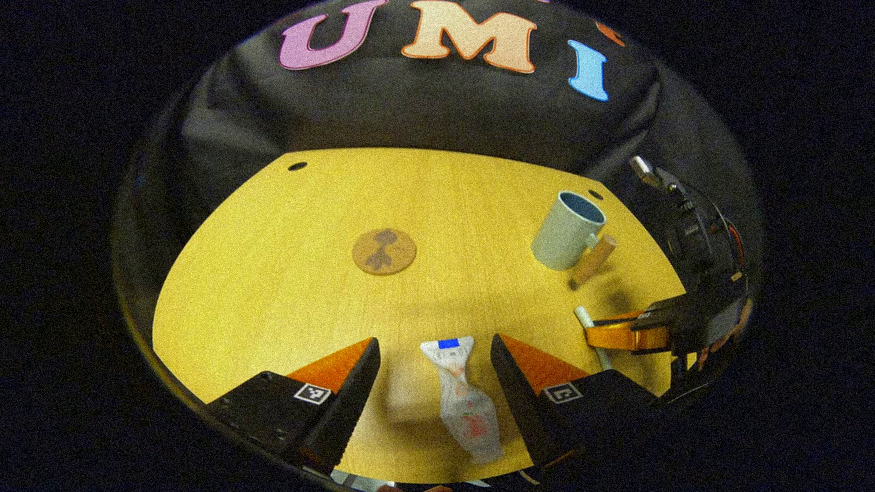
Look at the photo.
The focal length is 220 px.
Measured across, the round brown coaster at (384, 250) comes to 3.3 in.
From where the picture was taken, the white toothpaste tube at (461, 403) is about 5.4 in away.
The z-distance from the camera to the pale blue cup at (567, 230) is 9.4 in.
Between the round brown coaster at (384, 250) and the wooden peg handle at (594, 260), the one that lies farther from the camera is the round brown coaster.
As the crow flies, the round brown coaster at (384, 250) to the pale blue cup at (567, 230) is 9.3 in.
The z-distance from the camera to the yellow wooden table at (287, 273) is 9.0 in.
